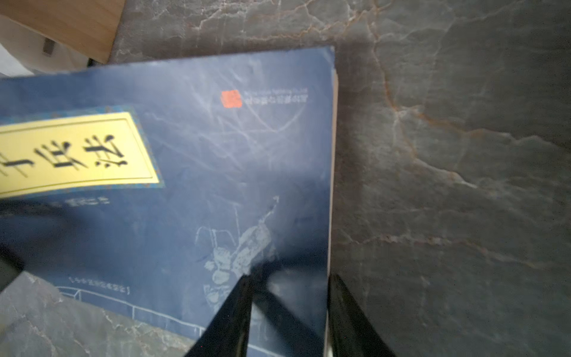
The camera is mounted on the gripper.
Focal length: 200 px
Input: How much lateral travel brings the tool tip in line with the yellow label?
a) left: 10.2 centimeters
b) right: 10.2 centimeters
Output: a
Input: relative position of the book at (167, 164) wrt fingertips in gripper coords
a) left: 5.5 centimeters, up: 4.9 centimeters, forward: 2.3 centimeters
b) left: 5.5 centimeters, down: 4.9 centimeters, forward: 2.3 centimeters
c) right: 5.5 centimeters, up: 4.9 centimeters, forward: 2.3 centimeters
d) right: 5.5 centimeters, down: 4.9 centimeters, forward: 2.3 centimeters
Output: a
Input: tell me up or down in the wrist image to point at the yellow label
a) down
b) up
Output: b
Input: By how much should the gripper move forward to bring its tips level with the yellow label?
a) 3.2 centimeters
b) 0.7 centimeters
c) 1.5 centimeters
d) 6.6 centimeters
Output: a
